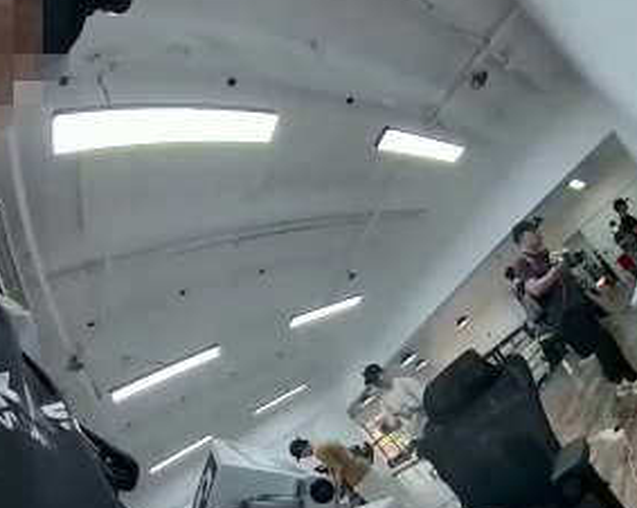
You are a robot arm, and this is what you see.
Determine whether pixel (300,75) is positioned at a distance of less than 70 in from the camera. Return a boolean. False
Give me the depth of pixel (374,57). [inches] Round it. 108 in.
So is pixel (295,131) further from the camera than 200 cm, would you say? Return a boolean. True
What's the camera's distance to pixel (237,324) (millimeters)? 5365 mm.
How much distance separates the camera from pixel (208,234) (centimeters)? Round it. 353 cm.
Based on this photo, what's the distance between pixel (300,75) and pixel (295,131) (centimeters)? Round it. 56 cm.
